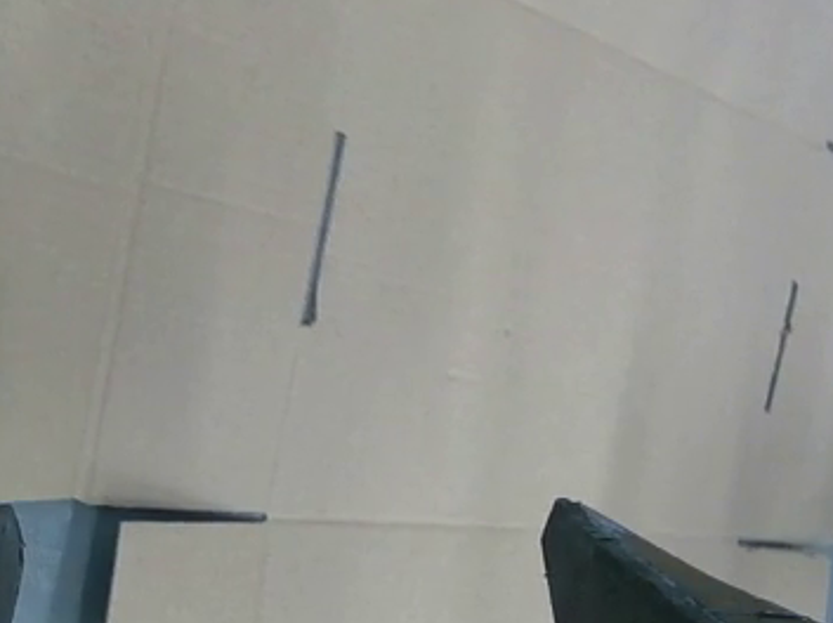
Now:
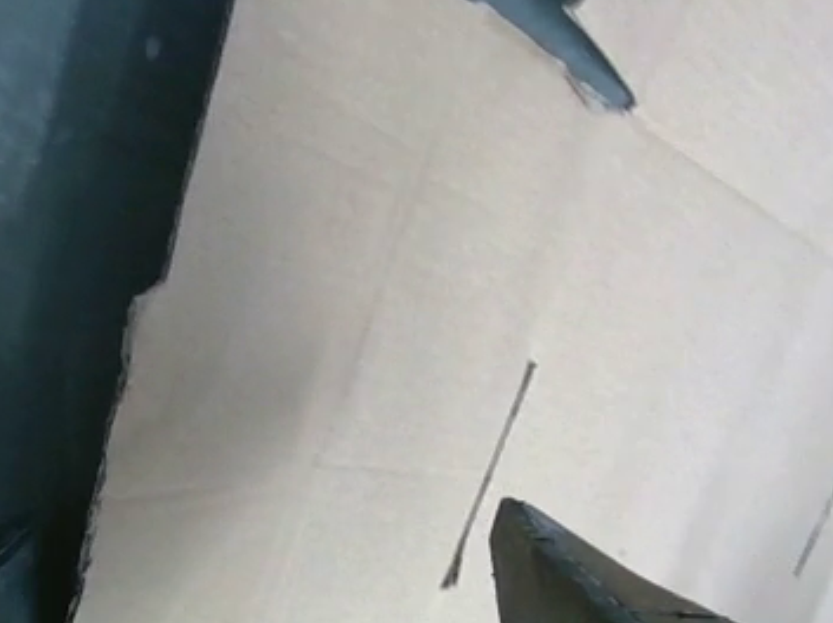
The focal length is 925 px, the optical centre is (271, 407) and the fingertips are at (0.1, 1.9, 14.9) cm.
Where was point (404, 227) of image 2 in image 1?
[173, 1]
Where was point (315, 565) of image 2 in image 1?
[163, 273]
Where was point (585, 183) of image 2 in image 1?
out of view
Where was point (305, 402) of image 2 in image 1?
[117, 129]
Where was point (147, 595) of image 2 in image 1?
out of view
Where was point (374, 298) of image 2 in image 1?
[160, 55]
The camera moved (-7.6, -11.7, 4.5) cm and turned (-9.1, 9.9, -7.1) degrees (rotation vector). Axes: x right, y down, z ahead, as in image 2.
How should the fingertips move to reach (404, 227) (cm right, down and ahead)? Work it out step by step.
In image 1: (173, 1)
Lens distortion: small
Corrected for the turn = (173, 1) rotated by (9.1, -9.9, 7.1) degrees = (58, -227)
Parallax in y = -227 - 227 = -454 px
Pixels from centre = -227 - 407 = -634 px
Depth = (focal length · move down - pixels from centre · move ahead) / parallax = (925 · (-11.7) - (-634) · 4.5) / (-454) = (-10822.5 - (-2853)) / (-454) = -7969.5 / (-454) = 17.6 cm
Right of the camera = (x - centre x) · depth / focal length = (404 - 271) · 17.6 / 925 = 2.5 cm
Down from the camera = (y - centre y) · depth / focal length = (227 - 407) · 17.6 / 925 = -3.4 cm
From the fingertips = (right, down, depth) - fingertips = (2.5, -3.4, 17.6) - (0.1, 1.9, 14.9) = (2.4, -5.3, 2.7) cm
Between the fingers? no
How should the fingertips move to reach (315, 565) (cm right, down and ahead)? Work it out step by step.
In image 1: (163, 273)
Lens distortion: small
Corrected for the turn = (163, 273) rotated by (9.1, -9.9, 7.1) degrees = (17, 87)
Parallax in y = 87 - 565 = -478 px
Pixels from centre = 87 - 407 = -320 px
Depth = (focal length · move down - pixels from centre · move ahead) / parallax = (925 · (-11.7) - (-320) · 4.5) / (-478) = (-10822.5 - (-1440)) / (-478) = -9382.5 / (-478) = 19.6 cm
Right of the camera = (x - centre x) · depth / focal length = (315 - 271) · 19.6 / 925 = 0.9 cm
Down from the camera = (y - centre y) · depth / focal length = (565 - 407) · 19.6 / 925 = 3.3 cm
From the fingertips = (right, down, depth) - fingertips = (0.9, 3.3, 19.6) - (0.1, 1.9, 14.9) = (0.8, 1.4, 4.7) cm
Between the fingers? no
